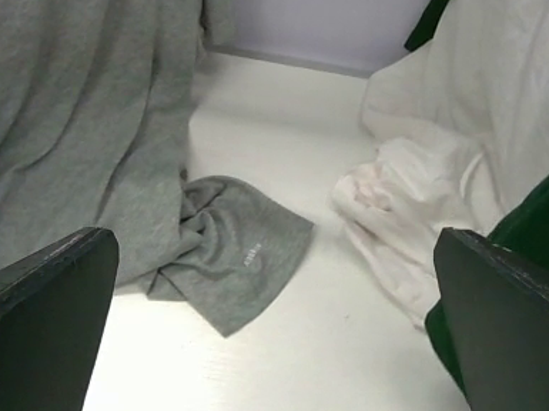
Checking: how far is the point at (429,229) from my camera right now?

About 22.4 inches

Checking: how far is the point at (184,70) from my camera right now?

About 25.8 inches

Checking: how far is the point at (428,321) from my camera right now?

About 17.2 inches

